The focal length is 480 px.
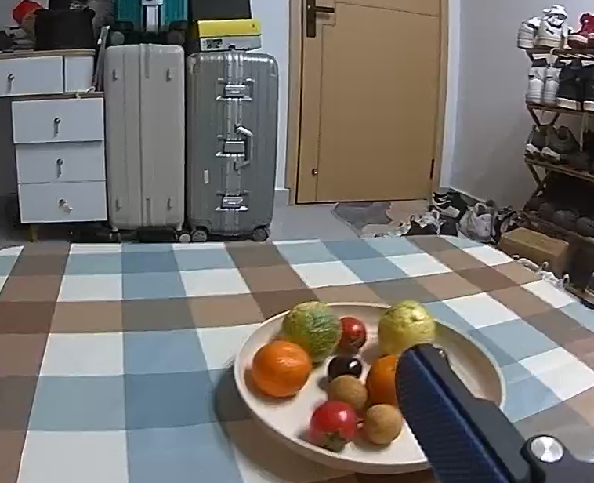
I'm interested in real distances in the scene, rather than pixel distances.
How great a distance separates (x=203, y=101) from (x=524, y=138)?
156.5cm

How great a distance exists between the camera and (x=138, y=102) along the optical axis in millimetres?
1634

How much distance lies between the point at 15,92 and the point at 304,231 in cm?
134.8

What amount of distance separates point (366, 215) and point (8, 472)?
2317 mm

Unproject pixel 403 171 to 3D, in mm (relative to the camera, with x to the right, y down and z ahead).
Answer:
(622, -391, 2731)

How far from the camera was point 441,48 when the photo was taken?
8.338ft

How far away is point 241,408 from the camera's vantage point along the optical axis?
0.328m

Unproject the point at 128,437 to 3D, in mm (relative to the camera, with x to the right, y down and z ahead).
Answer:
(-104, 130, 282)

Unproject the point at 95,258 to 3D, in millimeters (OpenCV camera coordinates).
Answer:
(-244, 23, 551)

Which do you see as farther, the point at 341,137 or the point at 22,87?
the point at 341,137

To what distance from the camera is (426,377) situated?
106mm

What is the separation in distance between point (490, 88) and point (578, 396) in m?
2.371

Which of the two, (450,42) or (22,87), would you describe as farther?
(450,42)

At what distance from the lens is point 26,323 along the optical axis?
39.1 centimetres

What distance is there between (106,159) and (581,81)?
1778 millimetres

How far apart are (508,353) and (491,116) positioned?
227.9 cm

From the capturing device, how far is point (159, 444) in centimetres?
28.1

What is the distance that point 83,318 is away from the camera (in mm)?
416

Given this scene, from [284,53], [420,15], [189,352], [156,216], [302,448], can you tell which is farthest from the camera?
[420,15]

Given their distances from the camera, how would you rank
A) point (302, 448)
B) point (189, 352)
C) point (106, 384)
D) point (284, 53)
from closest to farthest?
1. point (302, 448)
2. point (106, 384)
3. point (189, 352)
4. point (284, 53)

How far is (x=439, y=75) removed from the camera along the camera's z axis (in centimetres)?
259.8

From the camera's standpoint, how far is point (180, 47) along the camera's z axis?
1.647 metres
